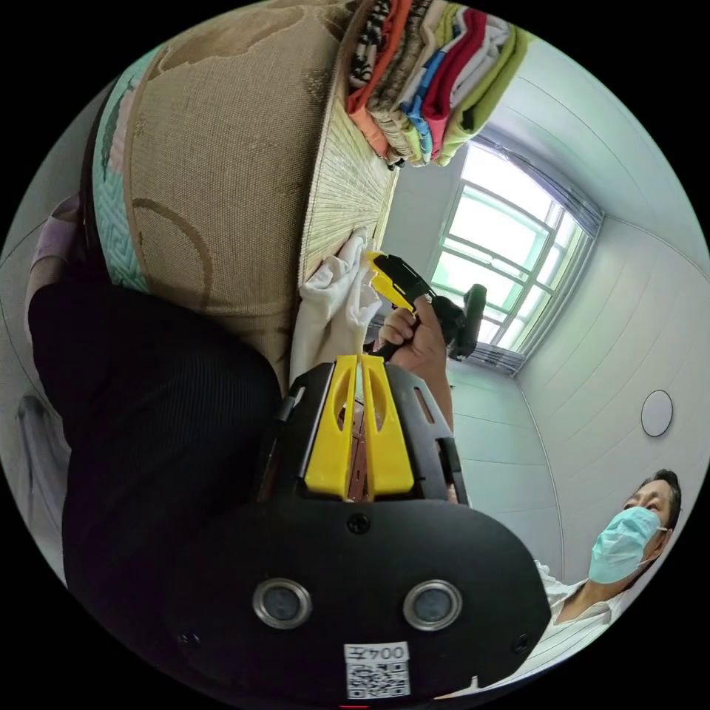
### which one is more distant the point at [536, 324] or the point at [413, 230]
point at [536, 324]

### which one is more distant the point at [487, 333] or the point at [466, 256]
point at [487, 333]

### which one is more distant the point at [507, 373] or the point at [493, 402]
point at [507, 373]

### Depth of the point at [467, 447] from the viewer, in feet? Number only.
12.3

